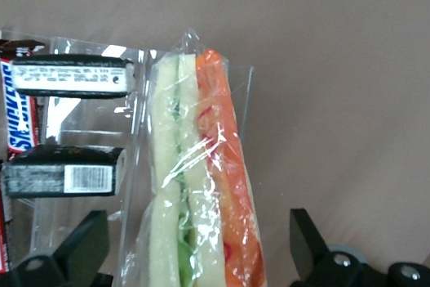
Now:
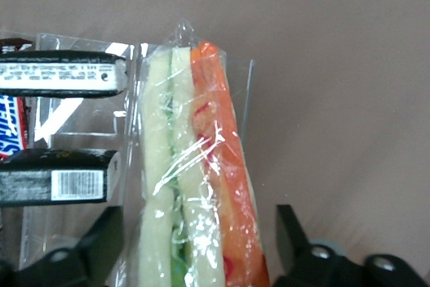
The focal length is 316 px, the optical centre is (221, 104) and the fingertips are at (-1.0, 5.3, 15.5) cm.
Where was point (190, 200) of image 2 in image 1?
[194, 193]
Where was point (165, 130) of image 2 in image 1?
[172, 130]
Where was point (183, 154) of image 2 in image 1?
[189, 152]
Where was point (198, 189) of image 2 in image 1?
[202, 183]
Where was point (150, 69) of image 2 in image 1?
[159, 74]
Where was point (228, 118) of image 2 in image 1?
[229, 121]
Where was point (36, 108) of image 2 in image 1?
[47, 106]
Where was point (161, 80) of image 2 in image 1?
[169, 85]
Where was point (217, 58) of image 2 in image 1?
[220, 65]
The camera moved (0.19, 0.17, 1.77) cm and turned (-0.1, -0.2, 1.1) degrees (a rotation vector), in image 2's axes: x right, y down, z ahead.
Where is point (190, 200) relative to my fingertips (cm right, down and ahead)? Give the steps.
Match in image 1: (194, 193)
Lens distortion: small
With the camera's turn undone = (194, 193) rotated by (0.1, 0.2, -1.1) degrees = (197, 193)
Disparity in x = 197 - 190 = 7 px, too small to triangulate
Depth ≈ 13.6 cm
Right of the camera = (x - centre x) · depth / focal length = (190 - 221) · 13.6 / 316 = -1.3 cm
Down from the camera = (y - centre y) · depth / focal length = (200 - 104) · 13.6 / 316 = 4.1 cm
From the fingertips = (right, down, depth) - fingertips = (-1.3, 4.1, 13.6) - (-1.0, 5.3, 15.5) = (-0.3, -1.2, -1.9) cm
Between the fingers? maybe
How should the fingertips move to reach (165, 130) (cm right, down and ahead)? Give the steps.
Match in image 1: (172, 130)
Lens distortion: small
With the camera's turn undone = (172, 130) rotated by (0.1, 0.2, -1.1) degrees = (174, 130)
Disparity in x = 174 - 165 = 9 px, too small to triangulate
Depth ≈ 15.8 cm
Right of the camera = (x - centre x) · depth / focal length = (165 - 221) · 15.8 / 316 = -2.8 cm
Down from the camera = (y - centre y) · depth / focal length = (130 - 104) · 15.8 / 316 = 1.3 cm
From the fingertips = (right, down, depth) - fingertips = (-2.8, 1.3, 15.8) - (-1.0, 5.3, 15.5) = (-1.8, -4.0, 0.3) cm
Between the fingers? no
